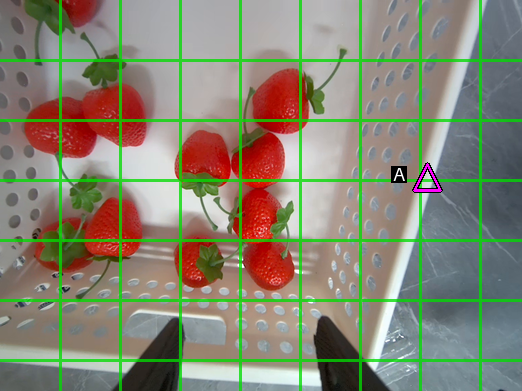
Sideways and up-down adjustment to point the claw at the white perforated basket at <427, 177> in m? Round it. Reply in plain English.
0.09 metres to the right and 0.04 metres up should do it.

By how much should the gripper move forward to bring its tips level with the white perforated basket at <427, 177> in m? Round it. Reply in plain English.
0.05 metres.

